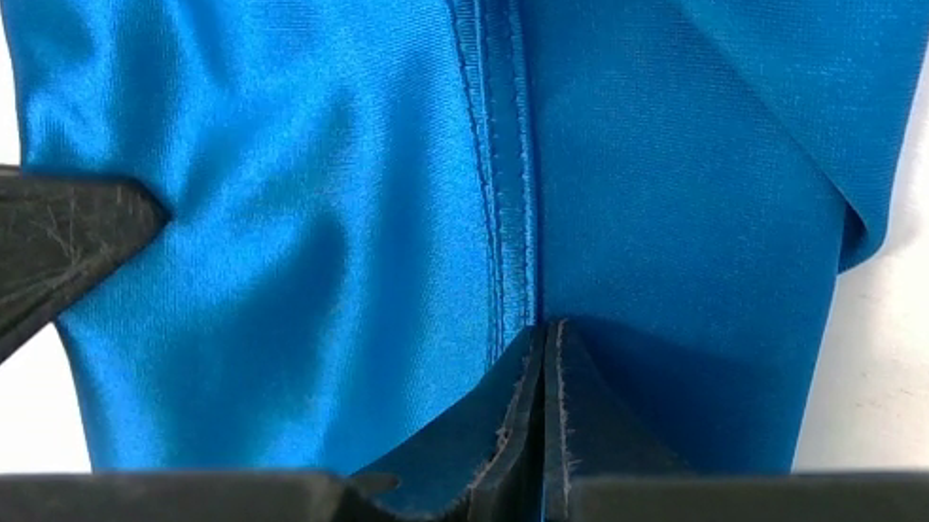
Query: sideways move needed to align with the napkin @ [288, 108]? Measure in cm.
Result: left by 4.9
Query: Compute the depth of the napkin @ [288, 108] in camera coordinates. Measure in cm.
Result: 14.2
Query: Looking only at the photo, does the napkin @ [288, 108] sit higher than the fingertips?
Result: yes
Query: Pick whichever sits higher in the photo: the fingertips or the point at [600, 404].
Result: the fingertips
